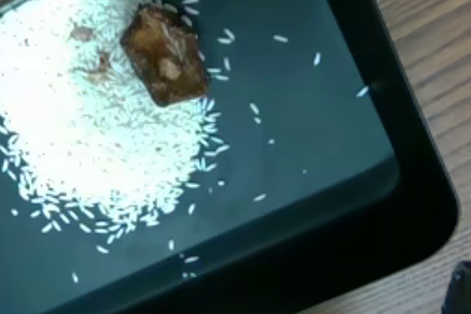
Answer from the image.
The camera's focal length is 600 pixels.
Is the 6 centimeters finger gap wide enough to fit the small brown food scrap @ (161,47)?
yes
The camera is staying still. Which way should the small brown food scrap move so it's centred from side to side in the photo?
right
